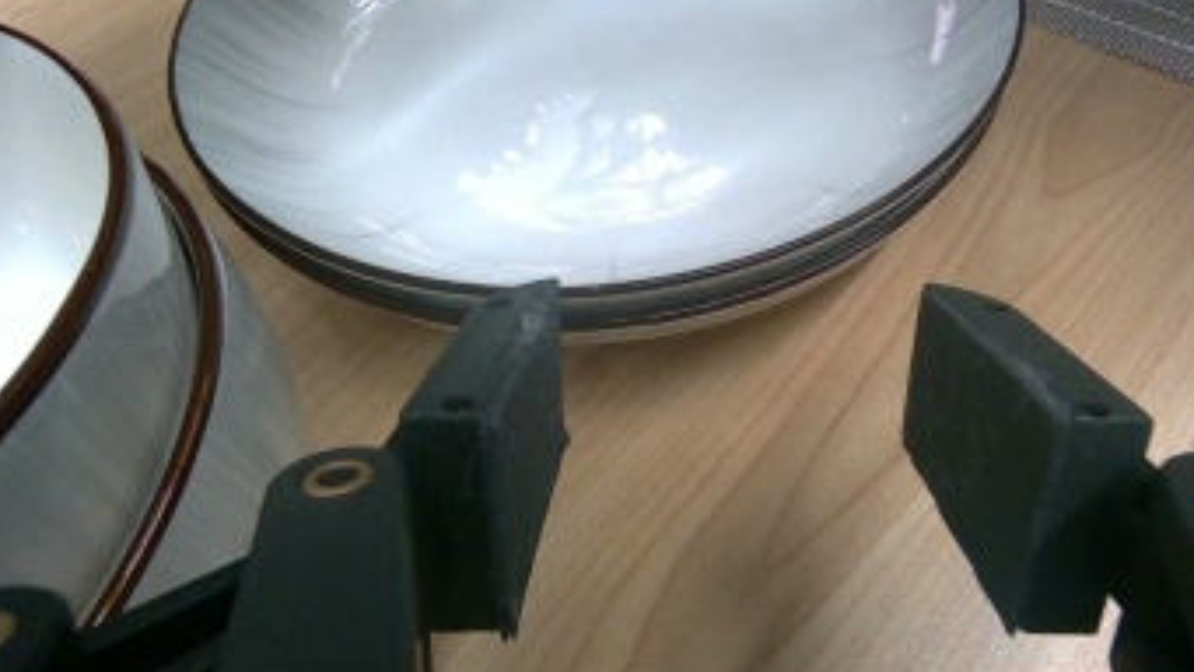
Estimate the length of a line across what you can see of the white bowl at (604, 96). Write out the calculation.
Physical size ~ 15.2 cm
Opposite edges: (176, 113), (989, 113)
Apparent size = 989 - 176 = 813 px
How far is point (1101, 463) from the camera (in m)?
0.068
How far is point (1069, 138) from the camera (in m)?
0.183
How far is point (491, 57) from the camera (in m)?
0.192
